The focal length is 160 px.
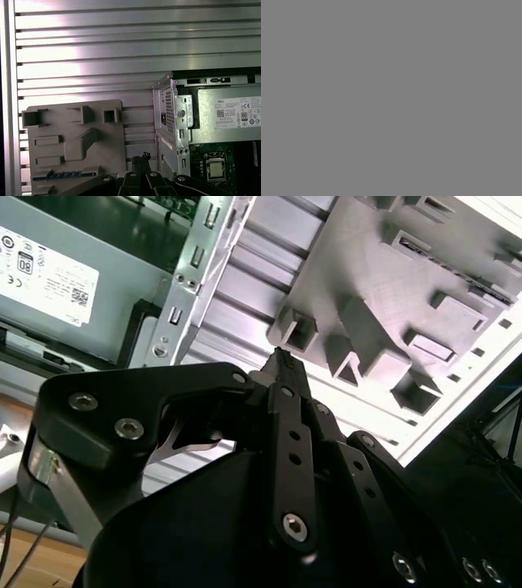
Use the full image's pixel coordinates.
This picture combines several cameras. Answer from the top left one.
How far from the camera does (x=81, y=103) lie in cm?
37.4

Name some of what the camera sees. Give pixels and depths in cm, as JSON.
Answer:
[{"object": "grey holder block", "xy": [74, 147], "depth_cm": 23.0}]

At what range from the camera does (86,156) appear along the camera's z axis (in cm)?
36.7

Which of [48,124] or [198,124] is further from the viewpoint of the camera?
[48,124]

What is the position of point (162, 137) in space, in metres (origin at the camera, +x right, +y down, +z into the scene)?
(0.059, 0.069, 0.299)

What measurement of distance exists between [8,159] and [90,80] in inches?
10.39

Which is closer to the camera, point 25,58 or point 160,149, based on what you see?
point 160,149

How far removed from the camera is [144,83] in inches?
15.00

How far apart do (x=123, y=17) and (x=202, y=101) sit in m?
0.283

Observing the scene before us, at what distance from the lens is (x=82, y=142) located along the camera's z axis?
0.774 feet

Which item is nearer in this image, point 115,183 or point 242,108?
point 115,183

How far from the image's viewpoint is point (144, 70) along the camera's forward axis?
0.382 meters

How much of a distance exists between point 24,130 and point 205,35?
48.9 centimetres

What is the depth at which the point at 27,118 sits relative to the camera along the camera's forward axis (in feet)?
1.113

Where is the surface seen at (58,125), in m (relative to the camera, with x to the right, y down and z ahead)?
(-0.161, 0.057, 0.366)

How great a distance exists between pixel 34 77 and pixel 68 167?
222mm

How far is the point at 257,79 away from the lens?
0.716 ft

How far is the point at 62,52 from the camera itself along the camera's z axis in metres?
0.380
